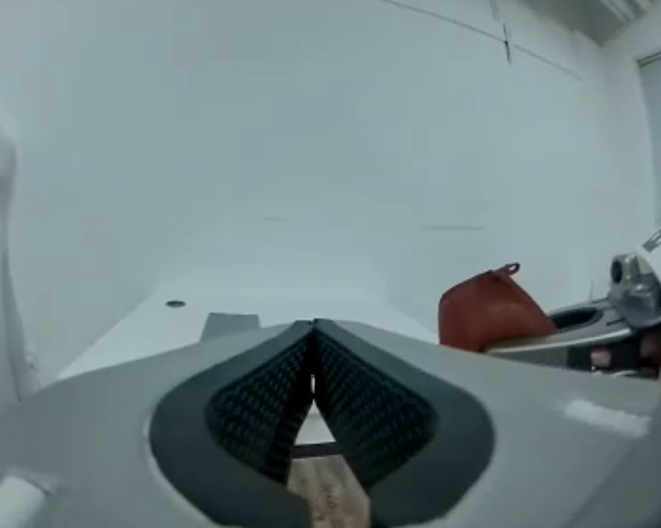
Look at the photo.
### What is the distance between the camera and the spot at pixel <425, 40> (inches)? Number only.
40.8

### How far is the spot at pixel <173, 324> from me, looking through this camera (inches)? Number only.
29.2

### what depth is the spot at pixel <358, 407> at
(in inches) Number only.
3.4

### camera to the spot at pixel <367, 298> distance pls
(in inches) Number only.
45.5

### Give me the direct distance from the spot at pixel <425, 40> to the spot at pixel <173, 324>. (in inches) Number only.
61.3

